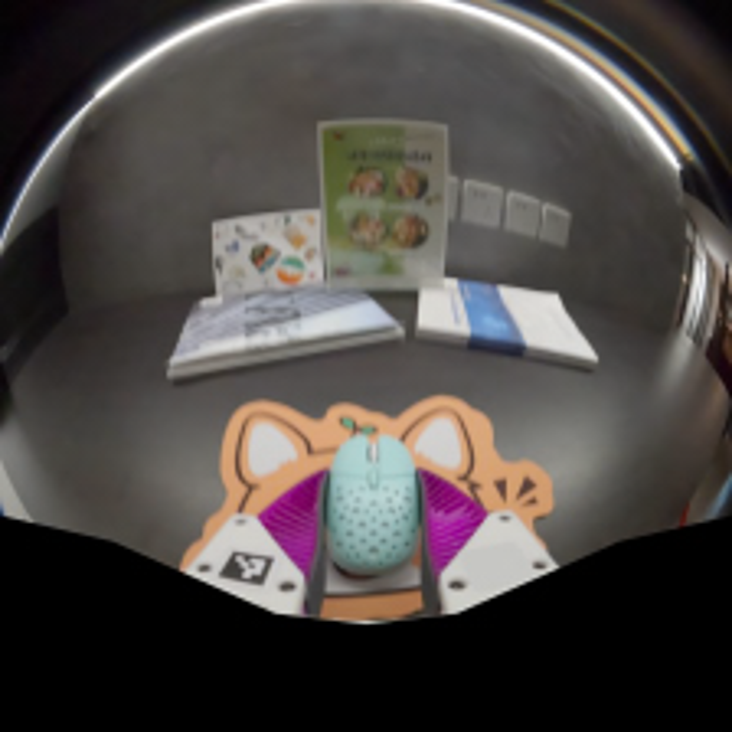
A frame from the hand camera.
Work out how far point <403, 573> is from the camera's viewpoint. No need to be exact. Use a full sentence.
The camera sees point <403, 573> at a depth of 14 centimeters.
What distance is there between point <380, 472> and point <566, 393>? No need to be exact. Use a full sentence.
Point <380, 472> and point <566, 393> sit about 30 centimeters from each other.
How far do you reckon point <184, 374> is from point <403, 573>? No need to be exact. Use a full sentence.
The distance separating point <184, 374> and point <403, 573> is roughly 30 centimeters.
Estimate the camera's range to point <210, 517>. No need to be exact. Use a full sentence.
The distance between the lens and point <210, 517> is 16 centimeters.
